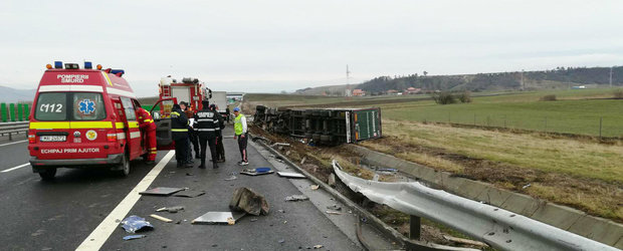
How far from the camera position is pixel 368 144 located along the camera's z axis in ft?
65.4

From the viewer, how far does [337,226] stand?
18.3 ft

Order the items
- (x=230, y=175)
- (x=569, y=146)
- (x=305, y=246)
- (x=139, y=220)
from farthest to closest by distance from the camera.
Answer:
(x=569, y=146), (x=230, y=175), (x=139, y=220), (x=305, y=246)

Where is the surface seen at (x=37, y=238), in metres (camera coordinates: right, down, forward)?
(-3.22, 1.33, 5.02)

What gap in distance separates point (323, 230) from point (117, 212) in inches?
122

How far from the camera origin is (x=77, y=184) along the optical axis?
8438 mm

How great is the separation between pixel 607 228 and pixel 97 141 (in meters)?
9.36

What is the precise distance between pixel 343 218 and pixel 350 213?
1.01 ft

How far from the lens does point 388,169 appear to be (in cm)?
1470

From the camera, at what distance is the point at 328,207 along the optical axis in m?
6.63

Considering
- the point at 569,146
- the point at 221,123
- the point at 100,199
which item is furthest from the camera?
the point at 569,146

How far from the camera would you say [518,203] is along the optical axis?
9367mm

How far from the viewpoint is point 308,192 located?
778 cm

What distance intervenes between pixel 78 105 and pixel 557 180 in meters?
11.0

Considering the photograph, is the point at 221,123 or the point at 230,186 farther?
the point at 221,123

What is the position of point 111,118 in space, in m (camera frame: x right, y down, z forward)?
(-4.01, -0.13, 8.53)

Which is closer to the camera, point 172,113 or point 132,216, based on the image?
point 132,216

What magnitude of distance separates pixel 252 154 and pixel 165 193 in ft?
20.8

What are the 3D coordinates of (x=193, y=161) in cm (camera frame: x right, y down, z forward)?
(-334, 101, 1205)

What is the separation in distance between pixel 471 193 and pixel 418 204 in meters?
6.96

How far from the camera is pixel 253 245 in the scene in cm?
477

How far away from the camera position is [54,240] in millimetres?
4926

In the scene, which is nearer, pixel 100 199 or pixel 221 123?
pixel 100 199
